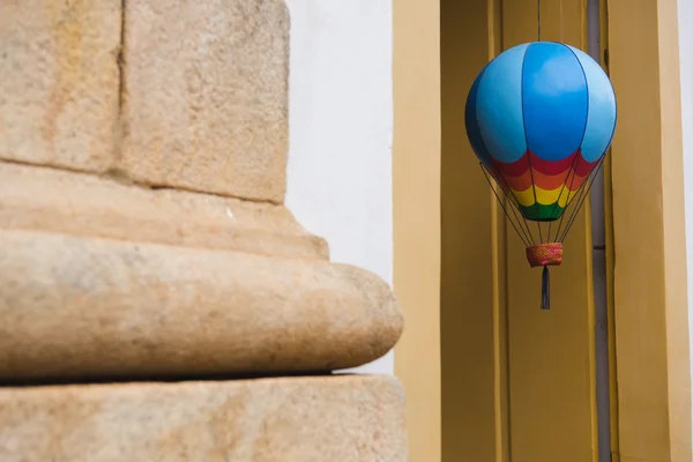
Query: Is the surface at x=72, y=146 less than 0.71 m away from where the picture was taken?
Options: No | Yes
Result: No
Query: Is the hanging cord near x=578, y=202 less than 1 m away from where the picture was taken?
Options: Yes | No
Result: No
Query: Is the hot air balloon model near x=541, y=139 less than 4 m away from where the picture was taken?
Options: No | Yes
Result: Yes
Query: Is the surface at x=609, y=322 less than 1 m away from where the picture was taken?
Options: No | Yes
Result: No
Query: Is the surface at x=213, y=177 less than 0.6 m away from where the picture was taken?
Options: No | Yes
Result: No
